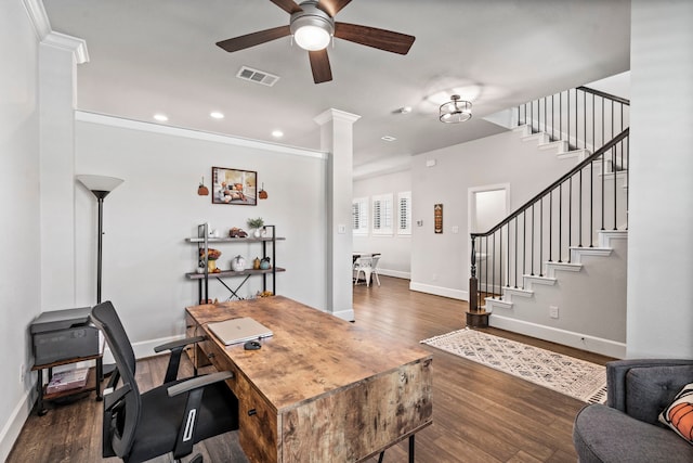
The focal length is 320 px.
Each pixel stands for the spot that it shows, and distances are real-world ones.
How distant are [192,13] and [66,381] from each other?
3033 millimetres

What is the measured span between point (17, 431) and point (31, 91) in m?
2.41

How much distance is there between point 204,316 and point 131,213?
1868mm

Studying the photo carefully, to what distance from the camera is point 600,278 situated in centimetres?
352

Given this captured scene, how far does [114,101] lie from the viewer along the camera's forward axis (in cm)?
411

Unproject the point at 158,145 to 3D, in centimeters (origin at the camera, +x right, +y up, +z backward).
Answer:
(-203, 92, -343)

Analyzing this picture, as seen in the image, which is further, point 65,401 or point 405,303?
point 405,303

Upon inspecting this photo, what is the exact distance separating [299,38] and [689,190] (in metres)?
2.39

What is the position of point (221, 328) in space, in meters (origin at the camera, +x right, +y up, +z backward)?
(-0.73, -0.56, -1.85)

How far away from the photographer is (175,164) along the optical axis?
354 cm

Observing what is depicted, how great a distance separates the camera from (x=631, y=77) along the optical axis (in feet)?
6.03

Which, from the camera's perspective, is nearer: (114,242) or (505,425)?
(505,425)

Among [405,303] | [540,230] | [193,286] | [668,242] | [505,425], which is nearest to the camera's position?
[668,242]

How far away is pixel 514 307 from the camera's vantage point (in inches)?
165

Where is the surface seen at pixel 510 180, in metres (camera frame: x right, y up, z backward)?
(2.77, 0.86, -5.38)

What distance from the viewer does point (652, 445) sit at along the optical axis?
1.25 metres

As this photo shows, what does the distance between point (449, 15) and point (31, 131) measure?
3363 millimetres

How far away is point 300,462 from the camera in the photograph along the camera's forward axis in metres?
1.13

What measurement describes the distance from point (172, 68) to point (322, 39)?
210cm

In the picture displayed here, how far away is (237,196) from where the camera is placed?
13.0 feet

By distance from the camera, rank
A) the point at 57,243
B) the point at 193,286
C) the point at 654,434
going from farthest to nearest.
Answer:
the point at 193,286 → the point at 57,243 → the point at 654,434

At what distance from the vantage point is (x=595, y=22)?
8.37 feet

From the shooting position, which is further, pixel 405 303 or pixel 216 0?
pixel 405 303
